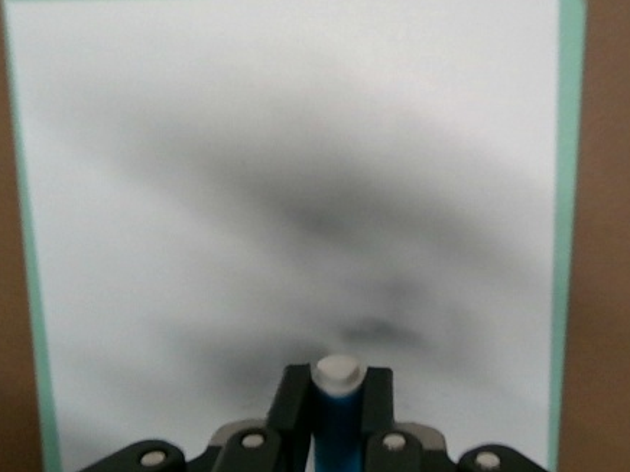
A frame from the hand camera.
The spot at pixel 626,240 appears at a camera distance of 21.9 centimetres.
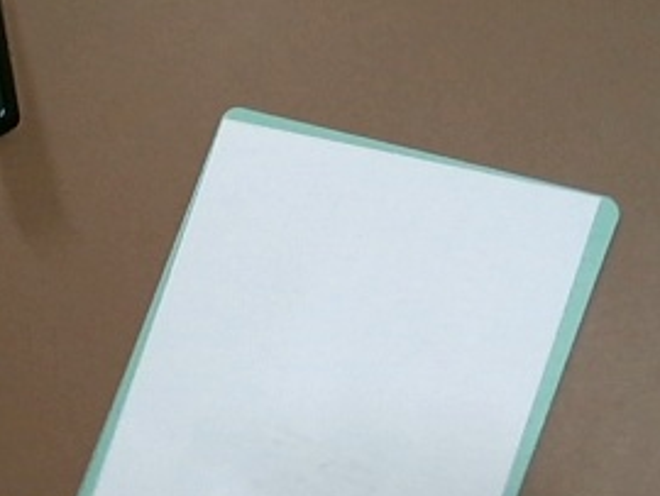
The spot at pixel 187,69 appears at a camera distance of 56.5 centimetres.
